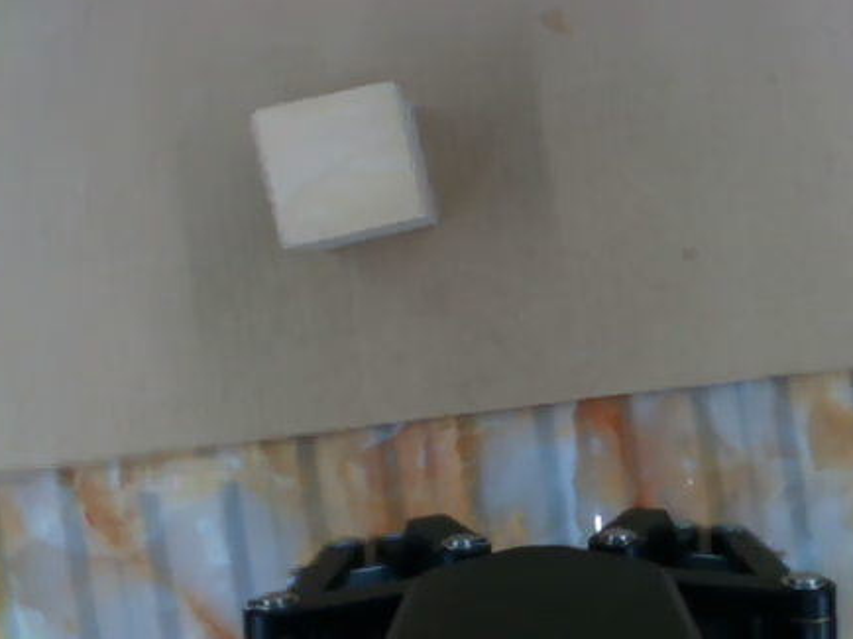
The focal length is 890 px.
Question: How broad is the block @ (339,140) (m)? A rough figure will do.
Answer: 0.07

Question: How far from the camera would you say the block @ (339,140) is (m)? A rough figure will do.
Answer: 0.38

